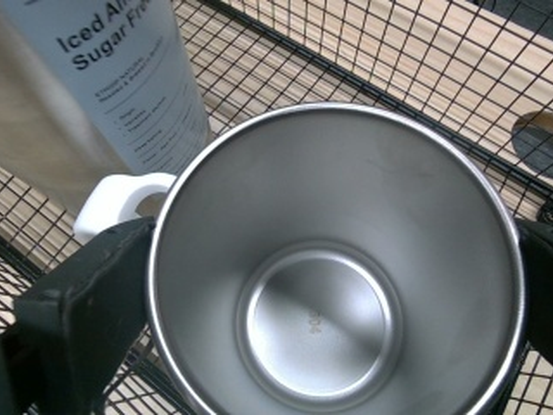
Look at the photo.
Report the depth value at the canister @ [109, 78]. Measure in metres. Tell me briefly.
Maybe 0.109 meters.
Give the range difference of pixel [495, 111] relative to pixel [113, 344]. Measure in metres. Tell me briefly.
About 0.165 meters further away.
Depth estimate for pixel [64, 241], please. Measure in metres. Tell me briefly.
Looks like 0.208 meters.
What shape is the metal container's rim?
The rim is round.
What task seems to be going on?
Gripping or moving a metal cup
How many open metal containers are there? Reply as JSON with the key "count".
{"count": 1}
